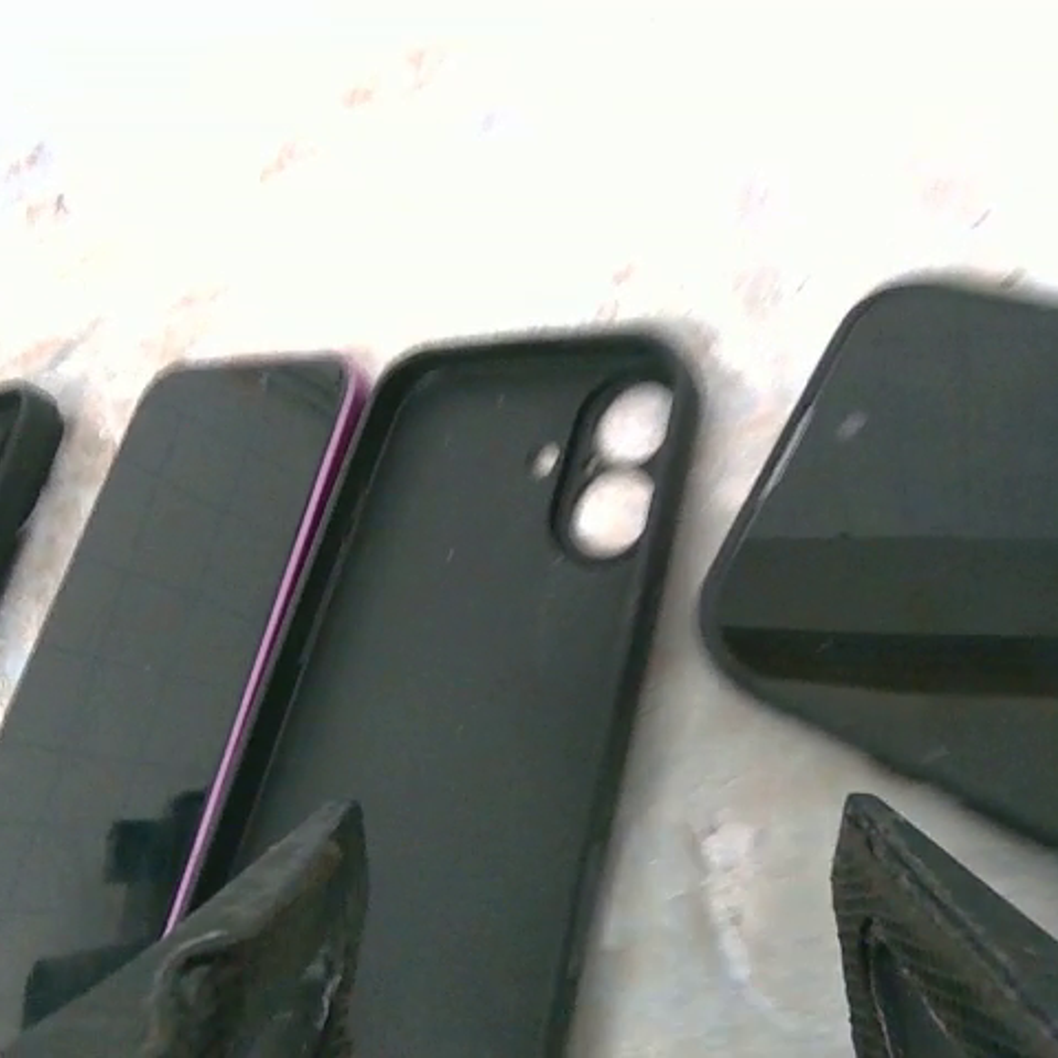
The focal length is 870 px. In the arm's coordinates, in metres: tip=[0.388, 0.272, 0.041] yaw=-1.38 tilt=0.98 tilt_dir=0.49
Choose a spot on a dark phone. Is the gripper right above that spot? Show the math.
Dark phone: at (997, 567)
Going straight down, the gripper lands at: (710, 872)
Error right in the image ≈ 0.046 m
Error up in the image ≈ 0.037 m
Image right, in the arm's axes = (cos(yaw), sin(yaw)) = (cos(-1.38), sin(-1.38)) = (0.190, -0.982)
Image up, in the arm's axes = (-sin(yaw), cos(yaw)) = (0.982, 0.190)
Move = error right × image right + error up × image up = 0.046 × (0.190, -0.982) + 0.037 × (0.982, 0.190) = (0.045, -0.038) m
Target = tip + move = (0.388, 0.272) + (0.045, -0.038) = (0.433, 0.234) m
Length of the move = √(0.045² + (-0.038)²) = 0.059 m
Lined up (within 0.02 m)? 0.059 ≥ 0.02, so no
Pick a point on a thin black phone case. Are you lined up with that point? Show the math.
Thin black phone case: at (461, 666)
Going straight down, the gripper lands at: (710, 872)
Error right in the image ≈ -0.042 m
Error up in the image ≈ 0.036 m
Image right, in the arm's axes = (cos(yaw), sin(yaw)) = (cos(-1.38), sin(-1.38)) = (0.190, -0.982)
Image up, in the arm's axes = (-sin(yaw), cos(yaw)) = (0.982, 0.190)
Move = error right × image right + error up × image up = -0.042 × (0.190, -0.982) + 0.036 × (0.982, 0.190) = (0.027, 0.048) m
Target = tip + move = (0.388, 0.272) + (0.027, 0.048) = (0.415, 0.320) m
Length of the move = √(0.027² + 0.048²) = 0.055 m
Lined up (within 0.02 m)? 0.055 ≥ 0.02, so no
